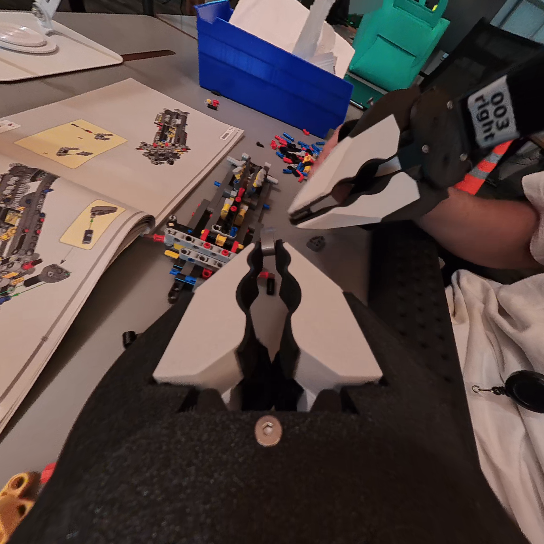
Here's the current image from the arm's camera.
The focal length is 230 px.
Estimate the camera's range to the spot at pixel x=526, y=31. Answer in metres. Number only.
4.840
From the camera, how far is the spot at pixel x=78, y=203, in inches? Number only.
7.1
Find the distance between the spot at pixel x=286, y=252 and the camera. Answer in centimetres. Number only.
12.1
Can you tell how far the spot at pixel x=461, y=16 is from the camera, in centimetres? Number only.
427.4
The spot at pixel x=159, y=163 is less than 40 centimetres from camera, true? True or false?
true
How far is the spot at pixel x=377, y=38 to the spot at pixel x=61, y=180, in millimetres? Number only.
1323
